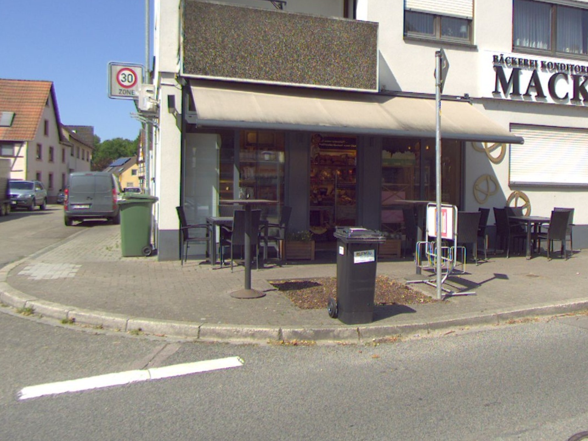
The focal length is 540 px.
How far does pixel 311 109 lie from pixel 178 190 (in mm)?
2704

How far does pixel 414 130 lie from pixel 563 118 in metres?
5.27

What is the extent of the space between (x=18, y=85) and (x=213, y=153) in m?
44.0

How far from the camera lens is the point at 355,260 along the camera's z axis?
17.8 ft

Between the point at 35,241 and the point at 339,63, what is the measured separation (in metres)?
8.25

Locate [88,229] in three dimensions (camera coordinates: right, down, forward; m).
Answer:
(-5.98, 0.21, 16.30)

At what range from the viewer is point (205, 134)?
1000cm

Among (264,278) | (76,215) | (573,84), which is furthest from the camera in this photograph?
(76,215)

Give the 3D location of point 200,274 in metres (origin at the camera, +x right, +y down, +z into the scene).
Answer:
(-1.32, 0.74, 7.90)

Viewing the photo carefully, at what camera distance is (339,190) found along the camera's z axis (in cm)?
1492

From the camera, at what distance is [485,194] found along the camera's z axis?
11315 mm

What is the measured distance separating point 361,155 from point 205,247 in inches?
134

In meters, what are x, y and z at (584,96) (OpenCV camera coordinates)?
(6.61, -2.69, 11.70)

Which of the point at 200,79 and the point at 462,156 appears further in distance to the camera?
the point at 462,156

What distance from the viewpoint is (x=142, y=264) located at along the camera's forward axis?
8854 millimetres

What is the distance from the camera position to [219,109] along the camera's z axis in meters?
8.21

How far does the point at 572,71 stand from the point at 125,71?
9.63m

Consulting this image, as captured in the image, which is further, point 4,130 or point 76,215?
point 4,130

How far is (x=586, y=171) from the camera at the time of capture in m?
12.1

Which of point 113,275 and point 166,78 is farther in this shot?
point 166,78

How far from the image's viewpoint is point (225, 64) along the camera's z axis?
9028mm

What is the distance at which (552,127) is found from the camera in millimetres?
11730

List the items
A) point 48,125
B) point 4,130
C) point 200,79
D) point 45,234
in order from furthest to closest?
point 48,125 > point 4,130 > point 45,234 > point 200,79
